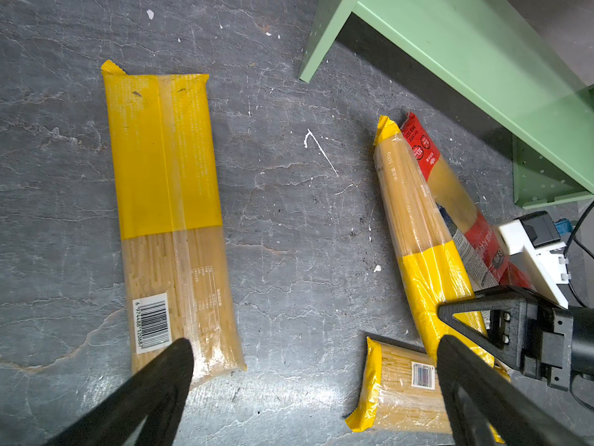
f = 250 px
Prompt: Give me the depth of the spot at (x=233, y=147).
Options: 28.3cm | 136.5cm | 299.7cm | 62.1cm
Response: 28.3cm

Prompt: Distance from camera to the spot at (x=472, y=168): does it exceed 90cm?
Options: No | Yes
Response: No

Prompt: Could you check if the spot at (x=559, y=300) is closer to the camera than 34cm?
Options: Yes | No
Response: Yes

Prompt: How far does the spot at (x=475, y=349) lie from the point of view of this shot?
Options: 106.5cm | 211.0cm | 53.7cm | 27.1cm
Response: 27.1cm

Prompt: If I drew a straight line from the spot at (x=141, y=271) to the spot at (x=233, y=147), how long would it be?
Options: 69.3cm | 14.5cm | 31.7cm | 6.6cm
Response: 14.5cm

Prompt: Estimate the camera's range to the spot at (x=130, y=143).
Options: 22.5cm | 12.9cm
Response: 22.5cm

